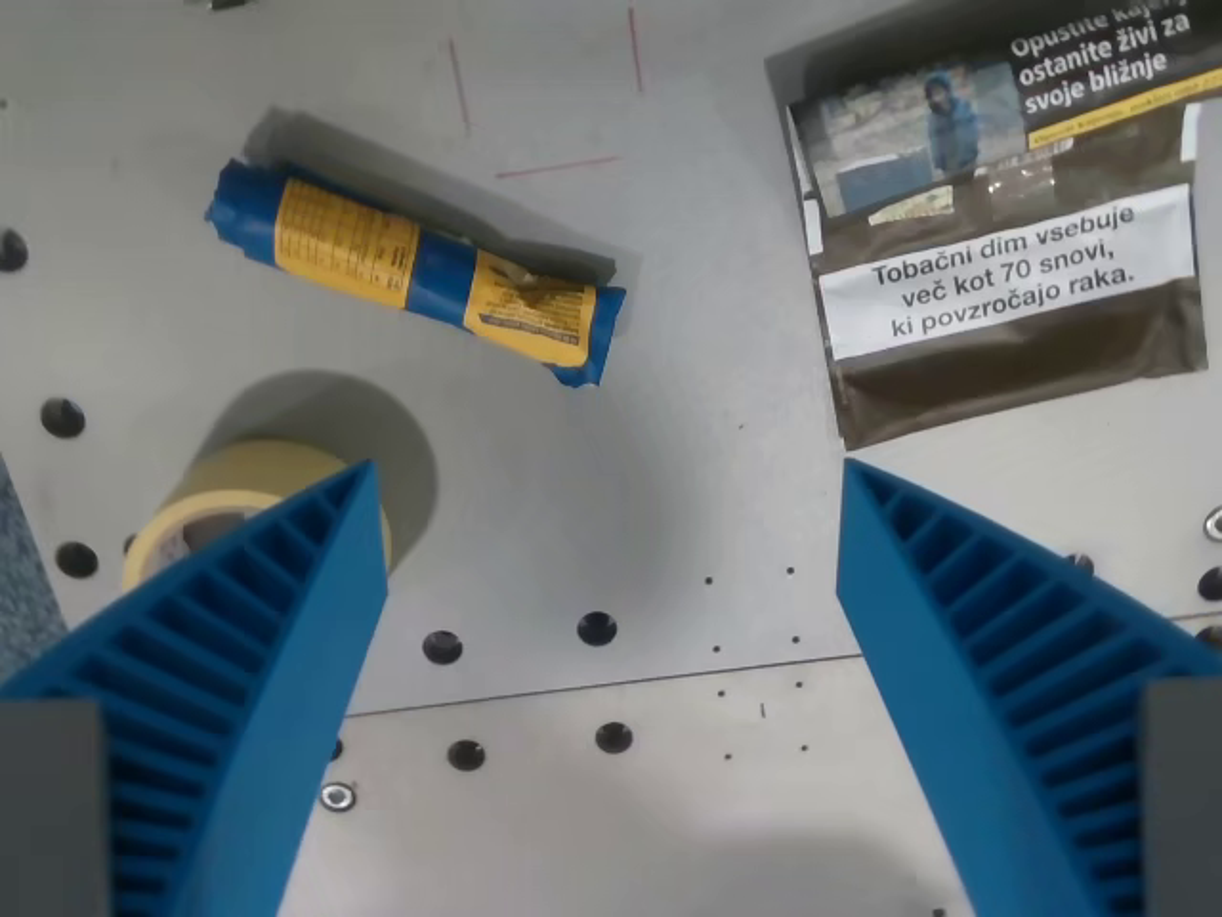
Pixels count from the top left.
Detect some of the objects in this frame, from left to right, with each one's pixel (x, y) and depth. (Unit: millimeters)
- beige masking tape roll: [218, 493], 434 mm
- blue and yellow tube: [289, 222], 406 mm
- brown tobacco pouch: [1066, 268], 446 mm

